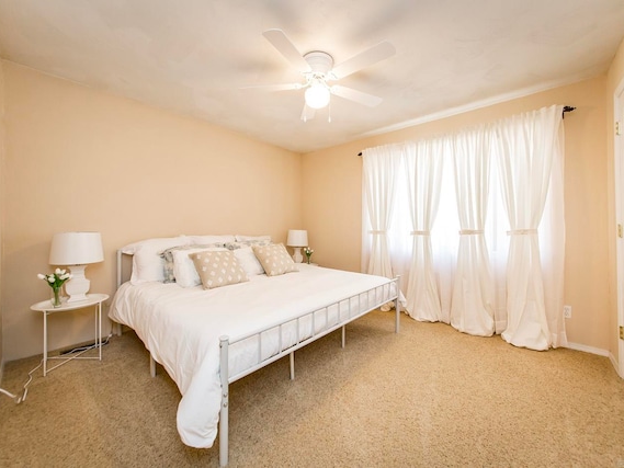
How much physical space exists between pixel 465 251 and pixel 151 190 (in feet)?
12.2

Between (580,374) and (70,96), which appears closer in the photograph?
(580,374)

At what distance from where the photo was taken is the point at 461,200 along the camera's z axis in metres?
3.05

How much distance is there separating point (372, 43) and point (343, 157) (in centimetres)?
234

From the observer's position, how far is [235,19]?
1779 millimetres

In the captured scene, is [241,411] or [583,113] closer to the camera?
[241,411]

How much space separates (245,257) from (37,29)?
244cm

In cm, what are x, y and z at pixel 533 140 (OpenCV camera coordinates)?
(223, -94, 260)

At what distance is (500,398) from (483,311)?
1.23m

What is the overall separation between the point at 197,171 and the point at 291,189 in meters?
1.71

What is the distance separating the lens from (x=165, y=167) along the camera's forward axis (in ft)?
10.5

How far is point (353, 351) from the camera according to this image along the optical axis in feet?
8.34

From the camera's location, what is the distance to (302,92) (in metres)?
2.73

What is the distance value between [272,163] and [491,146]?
310 centimetres

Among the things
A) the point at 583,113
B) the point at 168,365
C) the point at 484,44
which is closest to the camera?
the point at 168,365

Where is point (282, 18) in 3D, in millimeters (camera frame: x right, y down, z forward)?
(-195, -1438, 1759)

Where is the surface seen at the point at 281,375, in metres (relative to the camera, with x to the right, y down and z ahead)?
(-0.25, 1.14, 2.14)

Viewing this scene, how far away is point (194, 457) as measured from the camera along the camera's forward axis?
1.39 metres

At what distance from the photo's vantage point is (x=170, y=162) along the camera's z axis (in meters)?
3.25

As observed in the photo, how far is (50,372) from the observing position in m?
2.20

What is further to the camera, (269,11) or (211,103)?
(211,103)

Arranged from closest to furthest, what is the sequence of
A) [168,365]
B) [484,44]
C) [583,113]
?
[168,365], [484,44], [583,113]

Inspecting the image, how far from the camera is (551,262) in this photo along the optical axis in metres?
2.55
